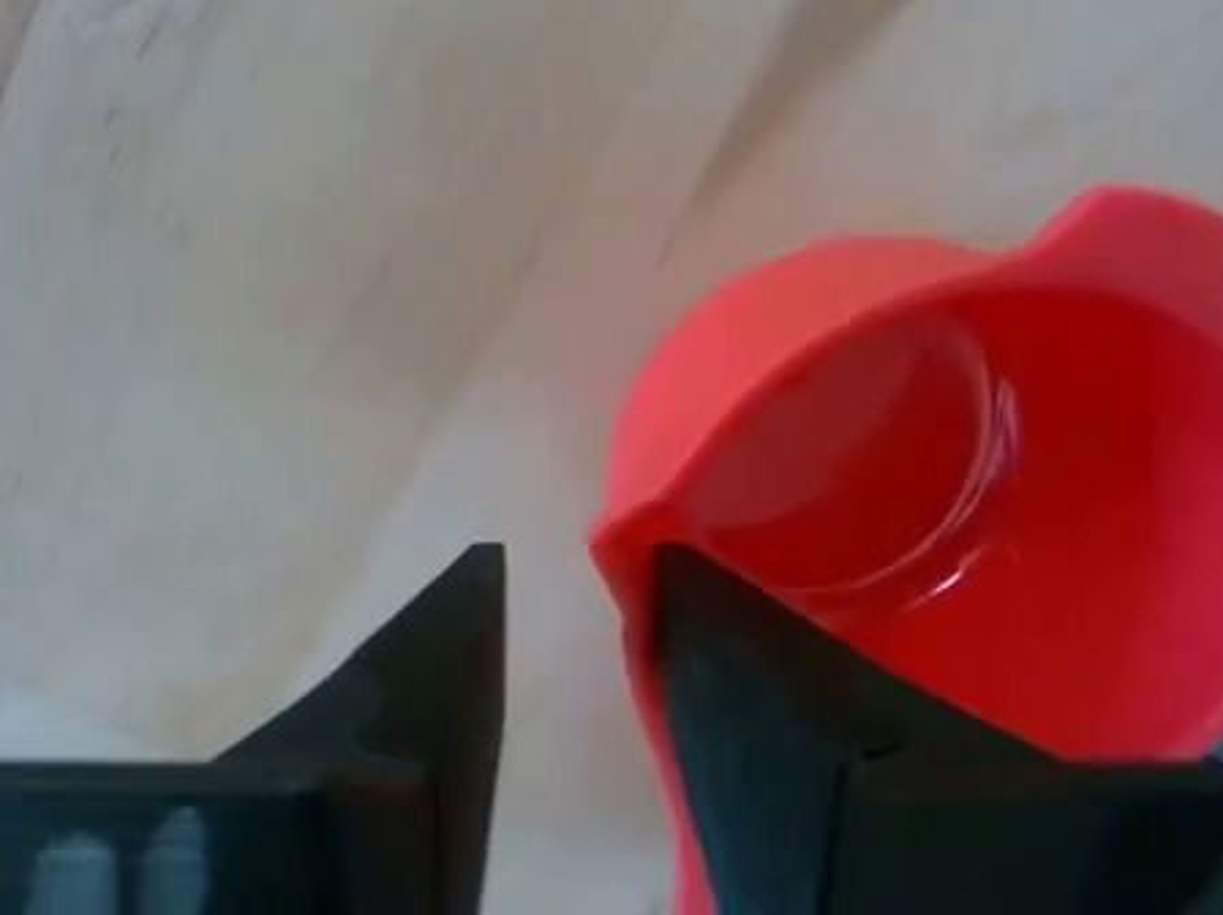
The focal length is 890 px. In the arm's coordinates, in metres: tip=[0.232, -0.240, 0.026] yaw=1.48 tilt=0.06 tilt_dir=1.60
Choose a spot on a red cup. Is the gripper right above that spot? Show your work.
Red cup: pixel (992, 480)
Going straight down, the gripper lands at: (554, 465)
Gap right in the picture ≈ 0.068 m
Gap up in the picture ≈ 0.001 m
Picture right, in the arm's axes = (cos(yaw), sin(yaw)) = (cos(1.48), sin(1.48)) = (0.091, 0.996)
Picture up, in the arm's axes = (-sin(yaw), cos(yaw)) = (-0.996, 0.091)
Move = gap right × picture right + gap up × picture up = 0.068 × (0.091, 0.996) + 0.001 × (-0.996, 0.091) = (0.005, 0.068) m
New position = tip + move = (0.232, -0.240) + (0.005, 0.068) = (0.237, -0.172) m
Length of the move = √(0.005² + 0.068²) = 0.068 m
Lined up (within 0.02 m)? 0.068 ≥ 0.02, so no
